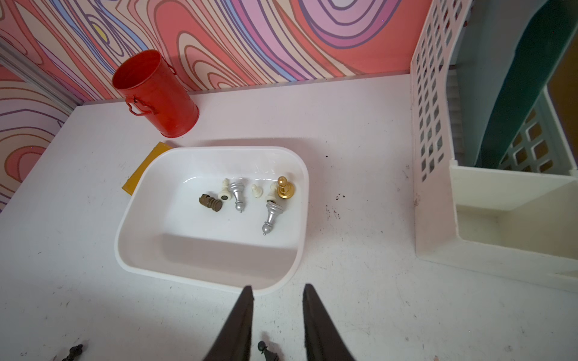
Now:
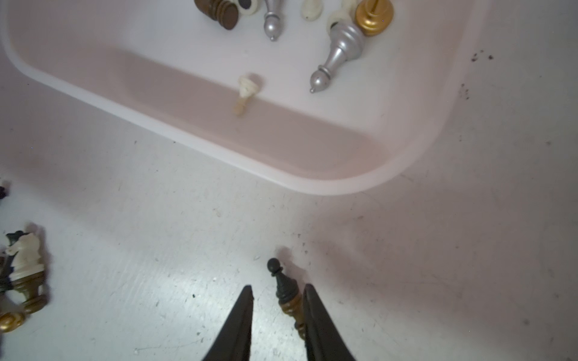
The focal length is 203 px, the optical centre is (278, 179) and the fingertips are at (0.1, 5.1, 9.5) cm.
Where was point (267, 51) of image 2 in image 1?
[239, 217]
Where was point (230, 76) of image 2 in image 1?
[223, 235]
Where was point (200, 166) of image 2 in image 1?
[211, 292]
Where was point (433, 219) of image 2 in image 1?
[342, 288]
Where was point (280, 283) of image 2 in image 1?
[267, 358]
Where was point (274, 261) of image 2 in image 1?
[261, 343]
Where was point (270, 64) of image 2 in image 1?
[242, 224]
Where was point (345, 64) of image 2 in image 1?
[278, 216]
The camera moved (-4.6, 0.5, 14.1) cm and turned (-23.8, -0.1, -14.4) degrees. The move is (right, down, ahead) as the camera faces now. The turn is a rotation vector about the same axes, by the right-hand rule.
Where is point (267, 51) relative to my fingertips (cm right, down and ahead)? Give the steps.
Same point in image 1: (239, 217)
Lens distortion: small, but non-square pixels can throw off triangulation
Depth by eye ≈ 16.2 cm
Right of the camera ≈ -0.9 cm
Down from the camera ≈ -9.6 cm
Offset = (right, down, depth) - fingertips = (-0.9, -9.6, 16.2) - (0.1, 5.1, 9.5) = (-1.0, -14.7, 6.7) cm
Would the fingertips close on that exact spot? no
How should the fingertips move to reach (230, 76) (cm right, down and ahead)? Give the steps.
Same point in image 1: (223, 235)
Lens distortion: small, but non-square pixels can throw off triangulation
Depth by eye ≈ 16.5 cm
Right of the camera ≈ -3.9 cm
Down from the camera ≈ -7.9 cm
Offset = (right, down, depth) - fingertips = (-3.9, -7.9, 16.5) - (0.1, 5.1, 9.5) = (-4.0, -13.0, 7.0) cm
Would the fingertips close on that exact spot? no
